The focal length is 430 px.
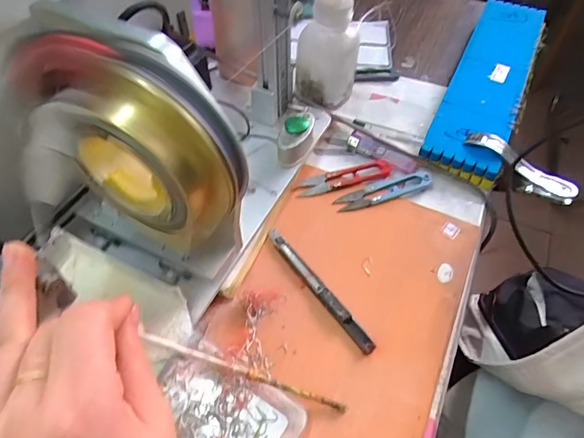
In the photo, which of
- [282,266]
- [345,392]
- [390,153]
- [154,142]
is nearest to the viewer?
[154,142]

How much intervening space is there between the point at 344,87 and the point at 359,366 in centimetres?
31.2

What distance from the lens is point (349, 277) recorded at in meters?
0.378

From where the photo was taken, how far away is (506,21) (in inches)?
23.24

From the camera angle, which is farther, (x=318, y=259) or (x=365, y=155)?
(x=365, y=155)

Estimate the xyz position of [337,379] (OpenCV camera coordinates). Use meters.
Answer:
(0.034, 0.119, 0.326)

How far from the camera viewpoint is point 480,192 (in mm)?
435

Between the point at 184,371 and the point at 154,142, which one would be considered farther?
the point at 184,371

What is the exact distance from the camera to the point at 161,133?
232mm

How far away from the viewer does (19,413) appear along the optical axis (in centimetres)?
17.3

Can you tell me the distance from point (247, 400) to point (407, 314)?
0.469ft

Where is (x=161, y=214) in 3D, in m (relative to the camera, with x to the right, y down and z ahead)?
(-0.080, -0.003, 0.267)

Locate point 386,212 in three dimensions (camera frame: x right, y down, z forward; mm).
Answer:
(92, -6, 422)

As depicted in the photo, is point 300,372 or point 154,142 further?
point 300,372

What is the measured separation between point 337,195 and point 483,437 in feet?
0.834

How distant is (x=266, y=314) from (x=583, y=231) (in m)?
1.223

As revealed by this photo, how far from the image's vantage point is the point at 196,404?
31.2 centimetres

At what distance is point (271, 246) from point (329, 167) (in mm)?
122

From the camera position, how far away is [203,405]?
31.1 centimetres

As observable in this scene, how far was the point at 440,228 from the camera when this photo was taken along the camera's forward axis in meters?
0.412

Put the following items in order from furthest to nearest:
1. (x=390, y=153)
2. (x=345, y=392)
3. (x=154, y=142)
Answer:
(x=390, y=153), (x=345, y=392), (x=154, y=142)

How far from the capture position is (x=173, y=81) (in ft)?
0.725

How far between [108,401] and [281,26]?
325mm
